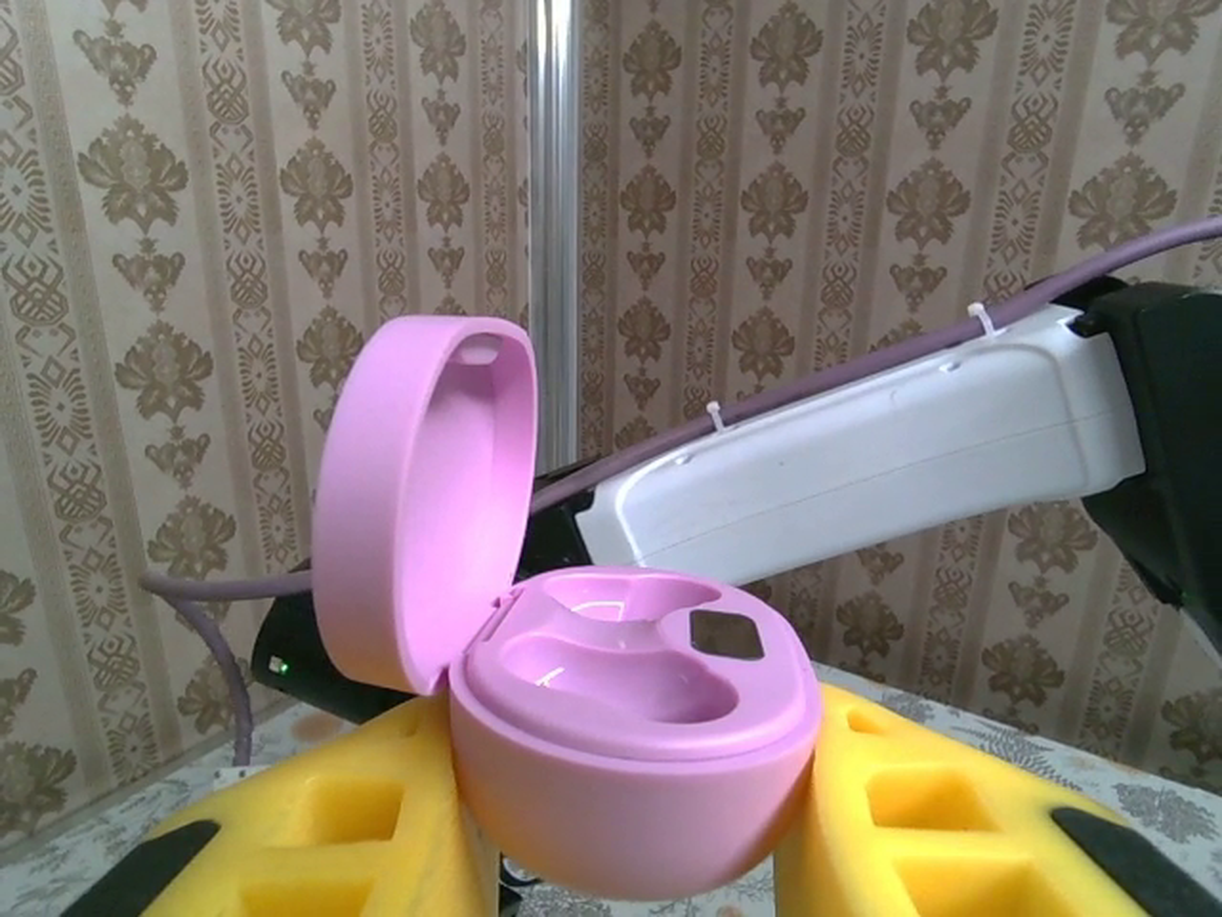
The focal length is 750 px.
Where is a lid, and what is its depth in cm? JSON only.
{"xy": [422, 505], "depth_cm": 8.9}
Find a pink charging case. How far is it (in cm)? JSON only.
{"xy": [634, 759], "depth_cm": 6.2}
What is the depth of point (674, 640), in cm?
8.3
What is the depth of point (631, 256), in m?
0.812
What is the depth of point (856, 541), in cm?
25.6
